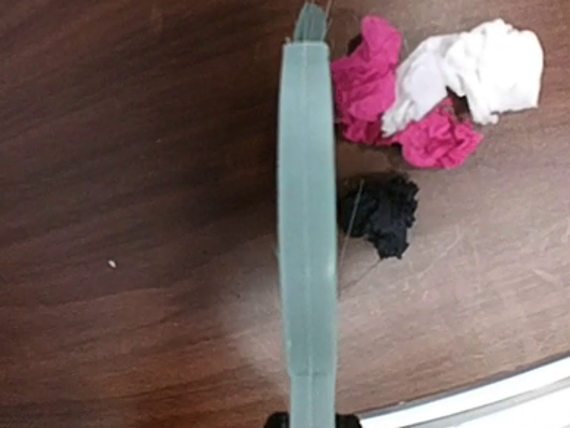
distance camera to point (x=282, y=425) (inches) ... 3.4
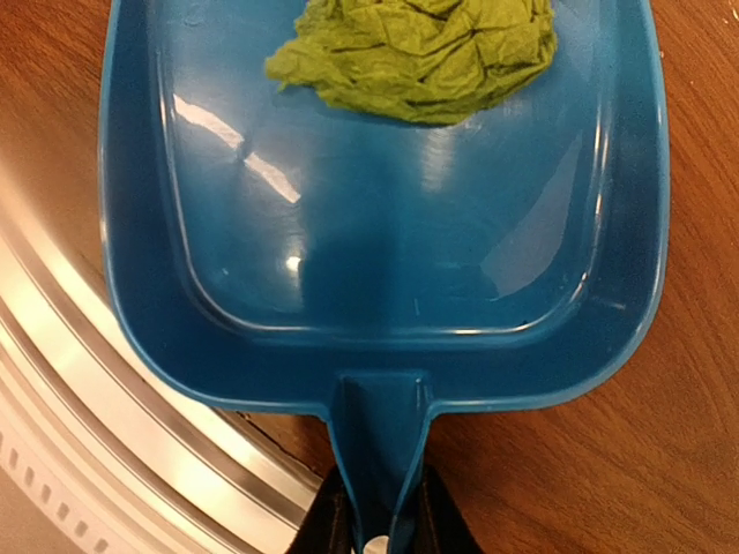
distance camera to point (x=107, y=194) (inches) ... 2.6
